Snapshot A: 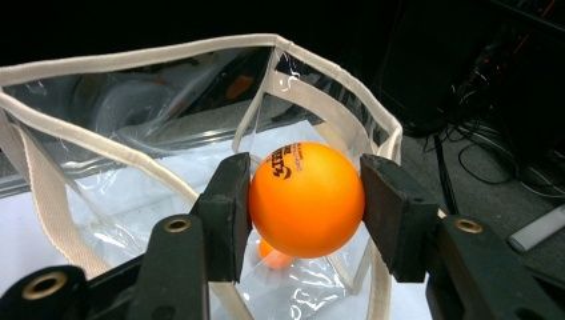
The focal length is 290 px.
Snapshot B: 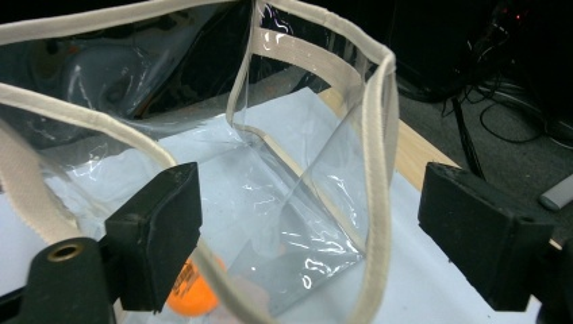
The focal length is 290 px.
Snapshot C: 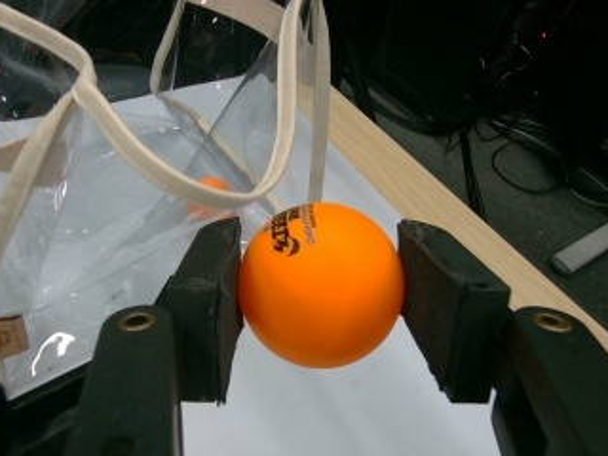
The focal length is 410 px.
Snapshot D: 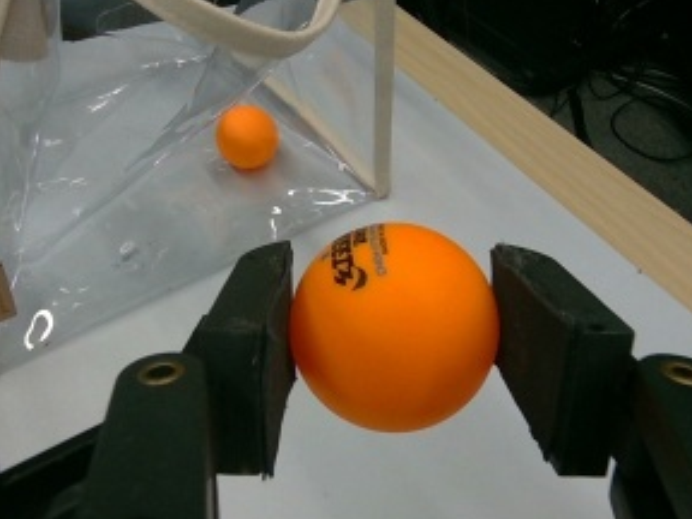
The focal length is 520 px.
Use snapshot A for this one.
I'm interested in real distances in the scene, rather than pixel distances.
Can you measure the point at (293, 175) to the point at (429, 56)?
roughly 4.9 ft
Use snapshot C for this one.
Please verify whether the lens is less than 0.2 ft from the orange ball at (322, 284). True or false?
false
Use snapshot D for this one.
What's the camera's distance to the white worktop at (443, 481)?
roughly 0.8 ft
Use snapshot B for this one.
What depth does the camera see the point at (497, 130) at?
roughly 4.4 ft
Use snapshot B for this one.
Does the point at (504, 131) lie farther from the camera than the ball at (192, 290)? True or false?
true
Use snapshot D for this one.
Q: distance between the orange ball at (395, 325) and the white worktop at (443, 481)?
roughly 0.6 ft
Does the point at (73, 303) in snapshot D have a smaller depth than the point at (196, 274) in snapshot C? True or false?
false
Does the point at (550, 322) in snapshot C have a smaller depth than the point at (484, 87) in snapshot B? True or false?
true
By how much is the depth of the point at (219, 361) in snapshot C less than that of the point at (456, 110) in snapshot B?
4.5 ft
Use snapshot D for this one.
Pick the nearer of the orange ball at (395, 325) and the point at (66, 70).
the orange ball at (395, 325)
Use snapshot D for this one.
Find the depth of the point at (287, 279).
roughly 0.3 ft
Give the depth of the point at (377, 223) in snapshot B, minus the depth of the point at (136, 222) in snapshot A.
-0.7 ft
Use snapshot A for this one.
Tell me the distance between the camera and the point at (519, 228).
roughly 4.0 ft
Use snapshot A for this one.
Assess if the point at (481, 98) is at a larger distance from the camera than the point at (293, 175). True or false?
true
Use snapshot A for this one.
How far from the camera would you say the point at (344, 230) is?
roughly 0.3 ft
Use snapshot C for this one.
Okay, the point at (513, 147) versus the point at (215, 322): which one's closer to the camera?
the point at (215, 322)
